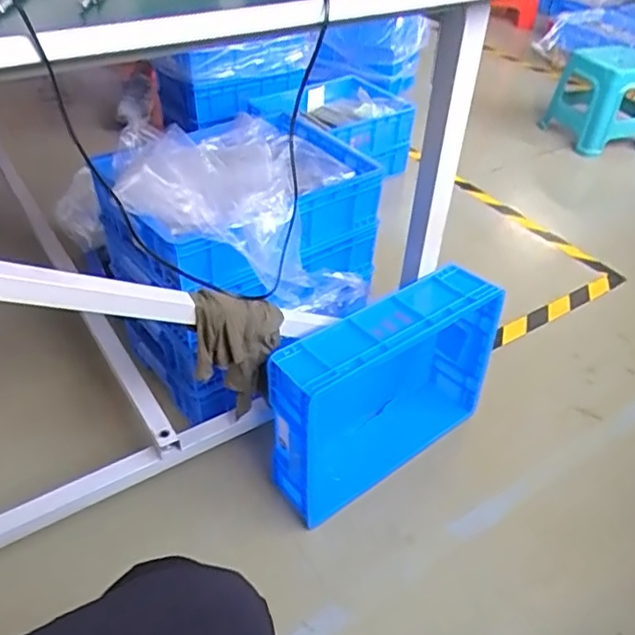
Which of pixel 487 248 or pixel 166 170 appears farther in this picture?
pixel 487 248

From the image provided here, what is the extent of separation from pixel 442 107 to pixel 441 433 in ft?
1.906

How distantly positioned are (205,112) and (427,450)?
1116mm

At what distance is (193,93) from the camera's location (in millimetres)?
1566

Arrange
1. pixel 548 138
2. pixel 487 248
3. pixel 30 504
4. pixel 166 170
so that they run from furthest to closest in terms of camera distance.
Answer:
1. pixel 548 138
2. pixel 487 248
3. pixel 166 170
4. pixel 30 504

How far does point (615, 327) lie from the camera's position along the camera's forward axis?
135.1cm

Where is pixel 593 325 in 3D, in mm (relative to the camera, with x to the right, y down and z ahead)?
(612, 19, 1363)

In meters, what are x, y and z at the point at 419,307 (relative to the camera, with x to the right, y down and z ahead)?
(0.168, -0.017, 1.013)

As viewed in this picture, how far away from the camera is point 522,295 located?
1675 millimetres

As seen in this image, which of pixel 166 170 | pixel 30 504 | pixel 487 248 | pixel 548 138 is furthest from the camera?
pixel 548 138

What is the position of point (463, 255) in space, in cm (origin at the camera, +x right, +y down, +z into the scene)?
(40.3, -17.2, 169.9)

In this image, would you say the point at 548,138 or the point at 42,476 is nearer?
the point at 42,476

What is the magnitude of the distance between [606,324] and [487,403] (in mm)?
388

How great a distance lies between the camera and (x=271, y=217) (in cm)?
85.0

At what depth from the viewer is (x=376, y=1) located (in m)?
0.563

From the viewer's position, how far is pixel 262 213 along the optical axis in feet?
2.773

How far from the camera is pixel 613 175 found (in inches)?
80.84

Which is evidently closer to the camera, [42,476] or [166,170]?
[166,170]

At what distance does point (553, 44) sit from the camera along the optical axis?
235.2cm

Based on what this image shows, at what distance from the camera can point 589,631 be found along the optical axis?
863 mm

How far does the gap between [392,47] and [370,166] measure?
3.451ft

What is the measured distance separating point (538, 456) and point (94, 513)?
0.755 m

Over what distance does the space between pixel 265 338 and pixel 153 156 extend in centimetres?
31.4
